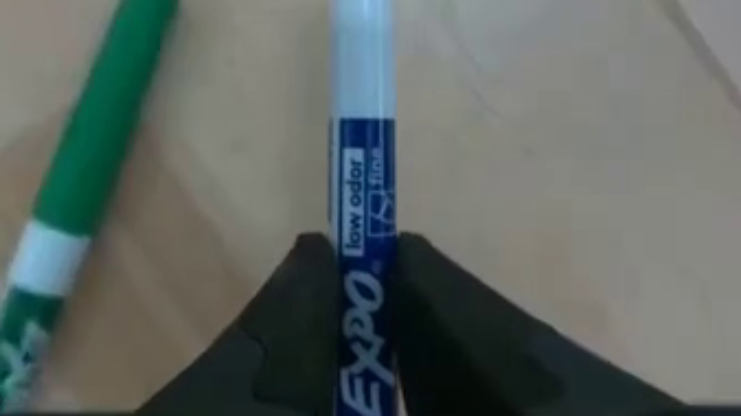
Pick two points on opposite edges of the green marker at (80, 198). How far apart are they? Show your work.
Physical size ≈ 1.2 cm
Edges: (42, 184), (106, 208)
Apparent size = √((106 − 42)² + (208 − 184)²) = 68 px
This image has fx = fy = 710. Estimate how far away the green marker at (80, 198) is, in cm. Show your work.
Depth = focal length × physical size / apparent size = 710 × 1.2 / 68 = 12.5 cm
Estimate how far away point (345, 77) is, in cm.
10.3
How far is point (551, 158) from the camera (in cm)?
13.0
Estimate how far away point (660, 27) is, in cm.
13.0
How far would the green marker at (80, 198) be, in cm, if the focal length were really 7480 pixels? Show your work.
Depth = focal length × physical size / apparent size = 7480 × 1.2 / 68 = 132.0 cm
